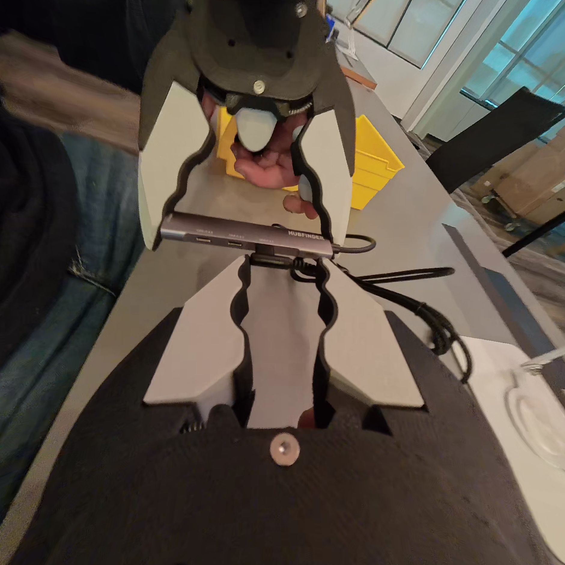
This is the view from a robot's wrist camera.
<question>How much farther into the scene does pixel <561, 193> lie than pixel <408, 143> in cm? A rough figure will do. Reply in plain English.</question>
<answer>170 cm farther.</answer>
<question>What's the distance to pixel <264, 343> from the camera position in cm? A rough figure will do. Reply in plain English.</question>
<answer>Depth: 24 cm.</answer>
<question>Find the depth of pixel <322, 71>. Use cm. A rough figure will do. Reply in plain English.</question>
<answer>That's 14 cm.</answer>
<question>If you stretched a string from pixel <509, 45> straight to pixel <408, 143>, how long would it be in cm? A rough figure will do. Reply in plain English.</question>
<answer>About 511 cm apart.</answer>
